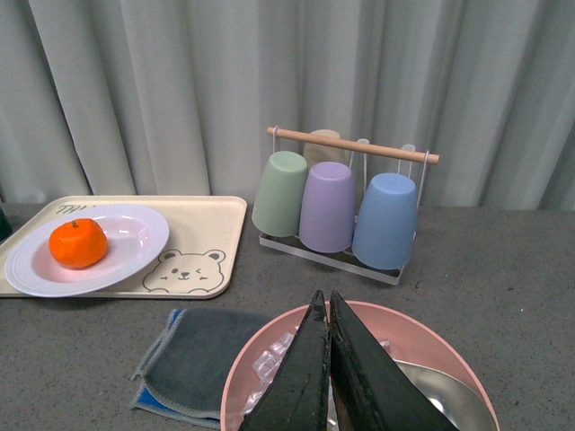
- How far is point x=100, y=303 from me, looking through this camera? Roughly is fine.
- 48 centimetres
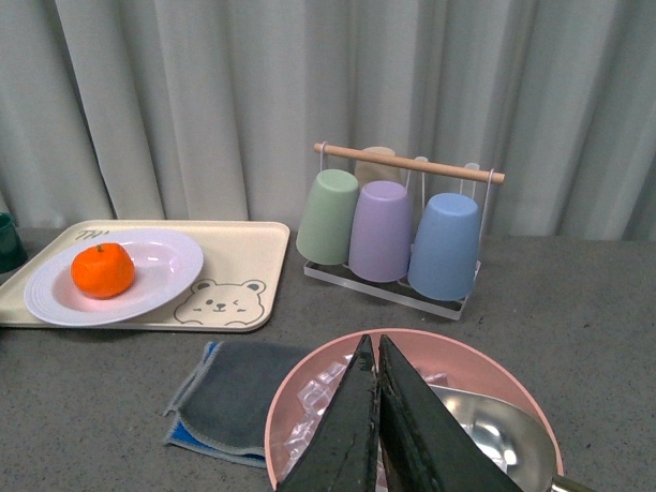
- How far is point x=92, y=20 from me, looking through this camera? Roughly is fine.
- 57 centimetres
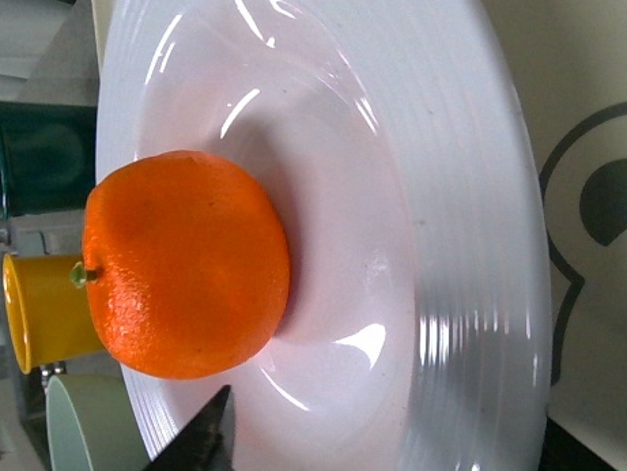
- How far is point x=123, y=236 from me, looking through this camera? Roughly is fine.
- 15 centimetres
